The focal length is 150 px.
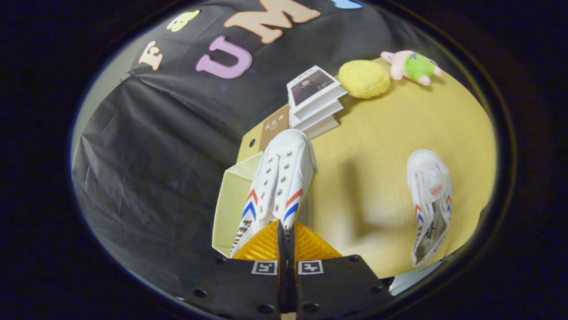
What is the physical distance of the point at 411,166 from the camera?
0.213 metres

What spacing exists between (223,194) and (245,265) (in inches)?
14.02

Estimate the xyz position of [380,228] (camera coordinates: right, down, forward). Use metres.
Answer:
(0.188, 0.145, 0.222)

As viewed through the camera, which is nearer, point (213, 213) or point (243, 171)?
point (243, 171)

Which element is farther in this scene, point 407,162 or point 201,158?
point 201,158

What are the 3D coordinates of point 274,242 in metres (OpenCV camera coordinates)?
(-0.010, 0.069, 0.099)

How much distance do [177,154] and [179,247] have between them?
0.690 meters

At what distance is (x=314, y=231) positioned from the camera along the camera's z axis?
1.058ft

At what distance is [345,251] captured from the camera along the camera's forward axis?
0.813 feet

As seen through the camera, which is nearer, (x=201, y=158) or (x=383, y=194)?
(x=383, y=194)

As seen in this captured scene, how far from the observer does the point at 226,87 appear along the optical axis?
2.354 feet

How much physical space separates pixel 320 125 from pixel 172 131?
0.924m

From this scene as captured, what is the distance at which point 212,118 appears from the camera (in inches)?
36.55

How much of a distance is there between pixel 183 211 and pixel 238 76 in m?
0.978

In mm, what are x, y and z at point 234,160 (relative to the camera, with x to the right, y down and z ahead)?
(-391, -47, 1043)

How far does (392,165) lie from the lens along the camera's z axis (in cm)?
25.6

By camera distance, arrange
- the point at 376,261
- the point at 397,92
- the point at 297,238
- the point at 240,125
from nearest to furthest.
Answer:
the point at 297,238 < the point at 376,261 < the point at 397,92 < the point at 240,125

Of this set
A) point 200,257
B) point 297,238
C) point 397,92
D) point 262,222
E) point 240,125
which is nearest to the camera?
point 297,238

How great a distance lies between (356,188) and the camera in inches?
11.75

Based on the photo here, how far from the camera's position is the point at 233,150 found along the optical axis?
1.044 m

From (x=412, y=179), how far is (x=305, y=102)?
34.7 cm

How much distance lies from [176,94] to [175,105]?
0.308 ft

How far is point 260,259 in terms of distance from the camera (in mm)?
78
